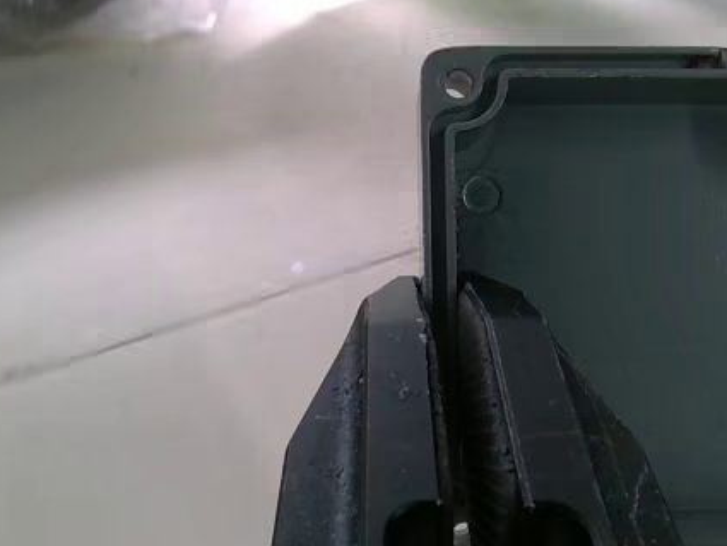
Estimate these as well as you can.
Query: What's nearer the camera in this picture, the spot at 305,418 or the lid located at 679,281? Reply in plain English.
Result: That's the spot at 305,418.
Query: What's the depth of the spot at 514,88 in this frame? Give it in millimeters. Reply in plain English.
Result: Maybe 96 millimetres.
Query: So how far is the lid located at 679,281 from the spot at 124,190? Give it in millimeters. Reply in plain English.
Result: Best guess: 217 millimetres.
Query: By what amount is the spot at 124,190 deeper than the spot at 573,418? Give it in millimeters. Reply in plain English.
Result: Approximately 199 millimetres.
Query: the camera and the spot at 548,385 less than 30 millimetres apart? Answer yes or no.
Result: no
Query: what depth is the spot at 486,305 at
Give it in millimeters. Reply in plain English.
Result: Its depth is about 79 millimetres.
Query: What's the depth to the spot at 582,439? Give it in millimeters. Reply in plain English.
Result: Maybe 63 millimetres.
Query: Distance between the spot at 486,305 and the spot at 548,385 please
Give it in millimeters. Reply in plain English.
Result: Best guess: 15 millimetres.
